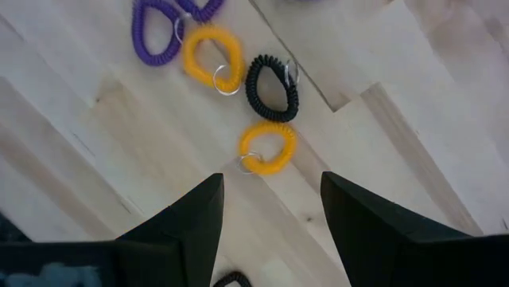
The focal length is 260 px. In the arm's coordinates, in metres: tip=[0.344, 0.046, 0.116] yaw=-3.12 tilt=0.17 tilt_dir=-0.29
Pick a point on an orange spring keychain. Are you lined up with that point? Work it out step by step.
Orange spring keychain: at (258, 167)
Where the gripper would land: (288, 122)
Error right in the image ~ -0.026 m
Error up in the image ~ -0.044 m
Image right, in the arm's axes = (cos(yaw), sin(yaw)) = (cos(-3.12), sin(-3.12)) = (-1.000, -0.022)
Image up, in the arm's axes = (-sin(yaw), cos(yaw)) = (0.022, -1.000)
Move = error right * image right + error up * image up = -0.026 * (-1.000, -0.022) + (-0.044) * (0.022, -1.000) = (0.025, 0.045) m
Target = tip + move = (0.344, 0.046) + (0.025, 0.045) = (0.369, 0.091) m
Distance to move = sqrt(0.025**2 + 0.045**2) = 0.051 m
Lined up (within 0.02 m)? 0.051 >= 0.02, so no
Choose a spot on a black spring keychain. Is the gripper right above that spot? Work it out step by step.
Black spring keychain: at (264, 60)
Where the gripper would land: (288, 122)
Error right in the image ~ -0.022 m
Error up in the image ~ 0.050 m
Image right, in the arm's axes = (cos(yaw), sin(yaw)) = (cos(-3.12), sin(-3.12)) = (-1.000, -0.022)
Image up, in the arm's axes = (-sin(yaw), cos(yaw)) = (0.022, -1.000)
Move = error right * image right + error up * image up = -0.022 * (-1.000, -0.022) + 0.050 * (0.022, -1.000) = (0.023, -0.050) m
Target = tip + move = (0.344, 0.046) + (0.023, -0.050) = (0.367, -0.004) m
Distance to move = sqrt(0.023**2 + (-0.050)**2) = 0.055 m
Lined up (within 0.02 m)? 0.055 >= 0.02, so no
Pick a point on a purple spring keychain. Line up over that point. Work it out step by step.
Purple spring keychain: at (156, 60)
Where the gripper would land: (288, 122)
Error right in the image ~ -0.114 m
Error up in the image ~ 0.050 m
Image right, in the arm's axes = (cos(yaw), sin(yaw)) = (cos(-3.12), sin(-3.12)) = (-1.000, -0.022)
Image up, in the arm's axes = (-sin(yaw), cos(yaw)) = (0.022, -1.000)
Move = error right * image right + error up * image up = -0.114 * (-1.000, -0.022) + 0.050 * (0.022, -1.000) = (0.115, -0.047) m
Target = tip + move = (0.344, 0.046) + (0.115, -0.047) = (0.459, -0.001) m
Distance to move = sqrt(0.115**2 + (-0.047)**2) = 0.124 m
Lined up before moving (within 0.02 m)? 0.124 >= 0.02, so no
